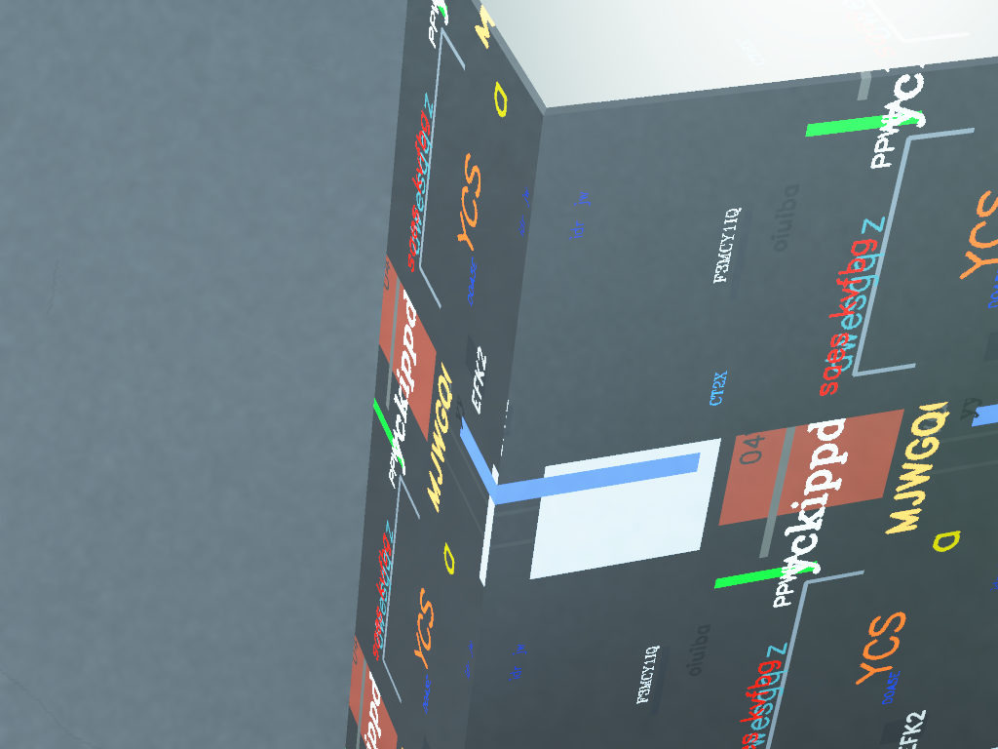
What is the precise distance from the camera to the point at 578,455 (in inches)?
16.88

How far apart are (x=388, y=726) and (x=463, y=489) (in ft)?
0.285

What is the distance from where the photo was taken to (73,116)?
77.6 cm

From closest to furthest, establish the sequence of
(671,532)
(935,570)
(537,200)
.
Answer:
(537,200)
(671,532)
(935,570)

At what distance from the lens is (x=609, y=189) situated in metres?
0.395

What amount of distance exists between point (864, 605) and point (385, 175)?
1.059ft

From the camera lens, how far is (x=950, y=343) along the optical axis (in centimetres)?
44.2

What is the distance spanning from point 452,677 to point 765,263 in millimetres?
102

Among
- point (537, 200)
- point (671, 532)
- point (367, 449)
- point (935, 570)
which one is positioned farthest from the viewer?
point (367, 449)

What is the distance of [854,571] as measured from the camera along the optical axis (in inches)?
18.56

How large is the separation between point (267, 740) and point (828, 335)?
21.2cm

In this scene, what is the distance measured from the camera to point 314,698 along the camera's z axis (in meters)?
0.601

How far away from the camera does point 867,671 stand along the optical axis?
0.491 m

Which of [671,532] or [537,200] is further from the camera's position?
[671,532]

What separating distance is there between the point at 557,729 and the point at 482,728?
1.5 centimetres

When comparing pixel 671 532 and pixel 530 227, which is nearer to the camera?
pixel 530 227

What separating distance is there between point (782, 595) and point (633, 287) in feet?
0.281

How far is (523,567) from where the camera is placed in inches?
17.37

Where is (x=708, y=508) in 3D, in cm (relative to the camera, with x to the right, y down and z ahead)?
(3.6, 2.3, 44.7)

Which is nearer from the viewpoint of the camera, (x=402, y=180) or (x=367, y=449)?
(x=402, y=180)

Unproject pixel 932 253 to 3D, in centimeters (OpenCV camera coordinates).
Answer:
(7.1, -2.0, 42.7)

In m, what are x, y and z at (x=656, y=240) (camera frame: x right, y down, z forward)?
(0.024, -0.021, 0.404)

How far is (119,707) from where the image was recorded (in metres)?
0.594
